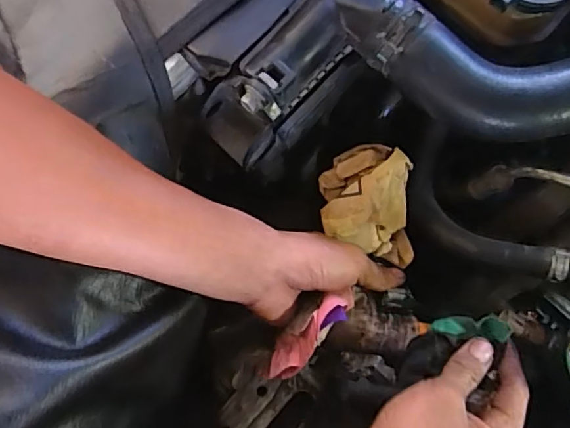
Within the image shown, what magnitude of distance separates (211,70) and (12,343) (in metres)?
0.21

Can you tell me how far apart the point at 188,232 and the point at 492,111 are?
8.45 inches

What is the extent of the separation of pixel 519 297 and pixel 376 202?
0.20m

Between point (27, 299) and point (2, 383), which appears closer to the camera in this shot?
point (2, 383)

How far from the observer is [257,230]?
353 mm

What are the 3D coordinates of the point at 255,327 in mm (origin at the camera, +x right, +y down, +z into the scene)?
(-30, 114, 514)

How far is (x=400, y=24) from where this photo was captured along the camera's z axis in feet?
1.09

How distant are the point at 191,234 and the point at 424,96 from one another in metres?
0.18

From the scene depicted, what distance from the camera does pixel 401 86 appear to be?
1.165 ft

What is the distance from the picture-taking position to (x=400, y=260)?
1.432ft

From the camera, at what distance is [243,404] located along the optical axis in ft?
1.65

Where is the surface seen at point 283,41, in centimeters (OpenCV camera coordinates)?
(-0.1, -11.7, 34.8)

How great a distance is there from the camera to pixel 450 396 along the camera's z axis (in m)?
0.34

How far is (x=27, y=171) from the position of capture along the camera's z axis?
262 mm

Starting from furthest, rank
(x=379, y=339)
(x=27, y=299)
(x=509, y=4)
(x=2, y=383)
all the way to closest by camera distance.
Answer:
(x=379, y=339) → (x=509, y=4) → (x=27, y=299) → (x=2, y=383)

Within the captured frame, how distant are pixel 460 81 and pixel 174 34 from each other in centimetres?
19.4

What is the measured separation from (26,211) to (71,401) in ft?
0.37

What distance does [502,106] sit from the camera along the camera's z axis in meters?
0.34

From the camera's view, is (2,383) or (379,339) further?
(379,339)

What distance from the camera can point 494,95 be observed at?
338 mm

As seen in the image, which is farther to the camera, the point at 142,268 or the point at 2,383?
the point at 142,268

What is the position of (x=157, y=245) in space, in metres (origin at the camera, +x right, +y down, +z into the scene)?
(-0.077, 0.019, 0.309)

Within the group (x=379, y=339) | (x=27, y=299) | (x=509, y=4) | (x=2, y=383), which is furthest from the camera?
(x=379, y=339)
